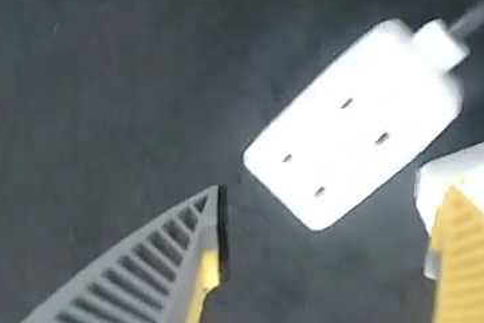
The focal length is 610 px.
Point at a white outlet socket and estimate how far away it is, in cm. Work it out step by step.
Pixel: (358, 125)
Edge pixels: (281, 200), (450, 35)
Apparent size = sqrt((450 - 281)^2 + (200 - 35)^2) = 236 px
Physical size ≈ 5.9 cm
Distance = focal length * physical size / apparent size = 610 * 5.9 / 236 = 15.2 cm
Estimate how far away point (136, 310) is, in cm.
9.2
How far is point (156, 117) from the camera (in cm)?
18.5
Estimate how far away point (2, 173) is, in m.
0.20
